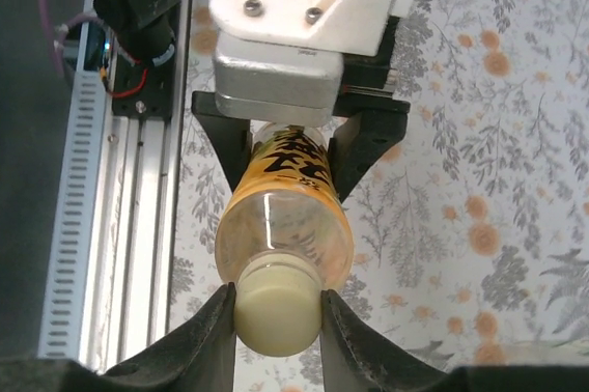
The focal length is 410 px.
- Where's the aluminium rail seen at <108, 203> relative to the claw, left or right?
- Left.
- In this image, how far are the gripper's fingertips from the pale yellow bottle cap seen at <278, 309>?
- About 1.8 centimetres.
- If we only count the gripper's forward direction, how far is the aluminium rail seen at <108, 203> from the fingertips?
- About 25.6 centimetres.
